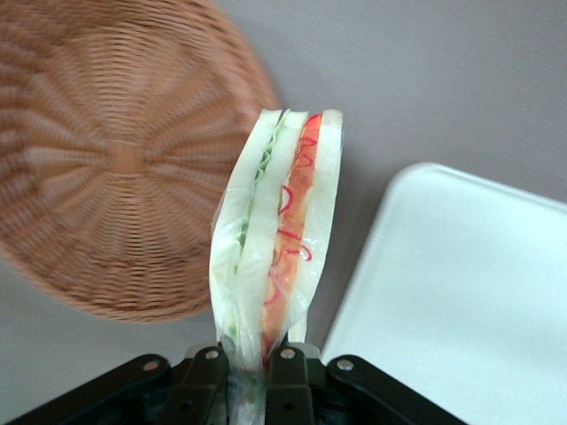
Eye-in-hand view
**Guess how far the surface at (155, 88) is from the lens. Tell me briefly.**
Its depth is about 29.0 centimetres.

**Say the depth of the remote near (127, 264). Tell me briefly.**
I can't spot any remote.

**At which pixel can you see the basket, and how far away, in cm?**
(107, 167), 31.7 centimetres

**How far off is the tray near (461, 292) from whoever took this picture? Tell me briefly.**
It's roughly 32.4 centimetres from the lens.

